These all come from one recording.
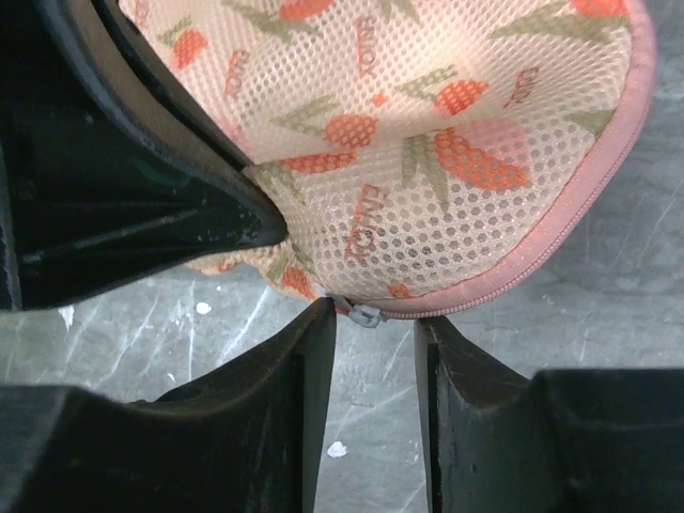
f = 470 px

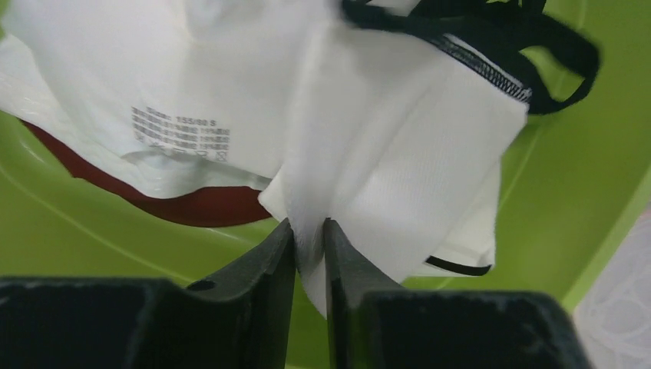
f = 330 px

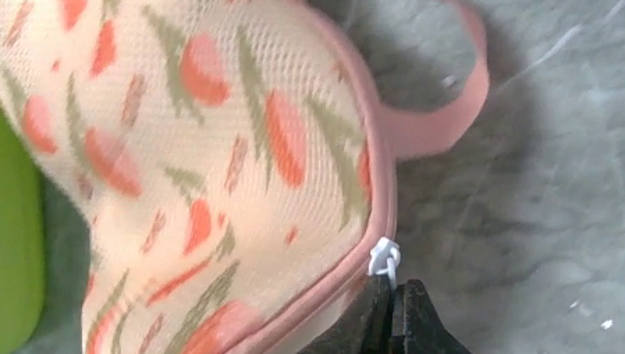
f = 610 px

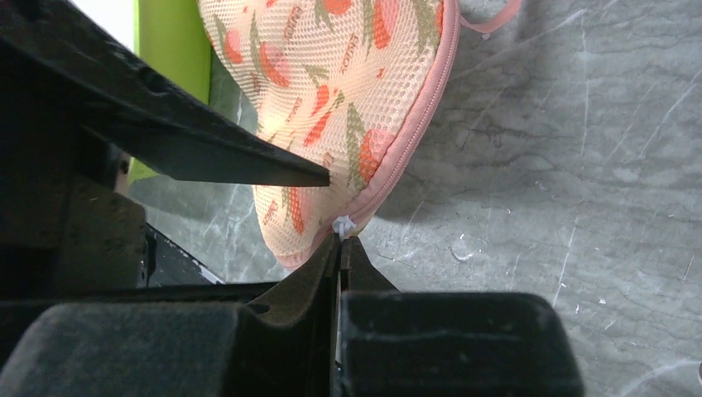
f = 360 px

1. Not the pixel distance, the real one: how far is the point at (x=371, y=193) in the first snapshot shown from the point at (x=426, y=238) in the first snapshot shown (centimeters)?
About 1.9 centimetres.
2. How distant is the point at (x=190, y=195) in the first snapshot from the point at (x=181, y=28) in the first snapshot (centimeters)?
About 10.5 centimetres.
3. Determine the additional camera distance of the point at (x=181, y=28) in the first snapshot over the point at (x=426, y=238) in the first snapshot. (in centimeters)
About 8.1 centimetres.
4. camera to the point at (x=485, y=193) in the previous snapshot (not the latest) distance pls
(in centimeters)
About 19.8 centimetres.
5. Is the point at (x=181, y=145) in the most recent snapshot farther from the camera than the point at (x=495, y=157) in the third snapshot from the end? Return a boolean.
False
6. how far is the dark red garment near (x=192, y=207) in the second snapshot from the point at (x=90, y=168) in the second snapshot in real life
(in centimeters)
About 6.0 centimetres.
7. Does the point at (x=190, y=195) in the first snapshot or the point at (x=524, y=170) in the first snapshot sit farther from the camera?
The point at (x=190, y=195) in the first snapshot.
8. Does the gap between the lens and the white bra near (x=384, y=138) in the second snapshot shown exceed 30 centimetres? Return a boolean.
False
